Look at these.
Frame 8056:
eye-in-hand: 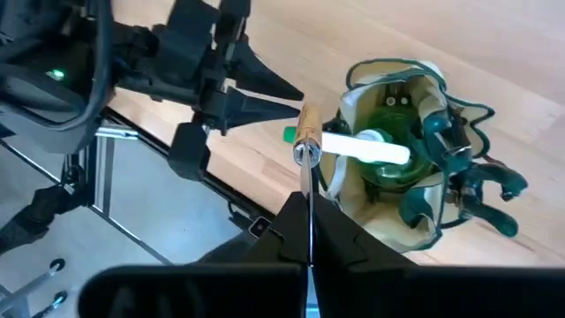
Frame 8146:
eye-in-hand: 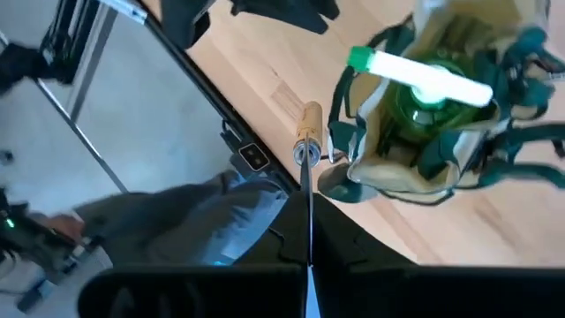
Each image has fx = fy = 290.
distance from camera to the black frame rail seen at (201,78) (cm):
48
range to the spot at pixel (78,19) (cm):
56
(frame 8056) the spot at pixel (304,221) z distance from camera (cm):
8
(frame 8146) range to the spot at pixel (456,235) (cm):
37
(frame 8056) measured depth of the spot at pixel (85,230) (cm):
258
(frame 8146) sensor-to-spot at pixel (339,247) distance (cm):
7
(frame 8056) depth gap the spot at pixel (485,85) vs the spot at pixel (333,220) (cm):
23
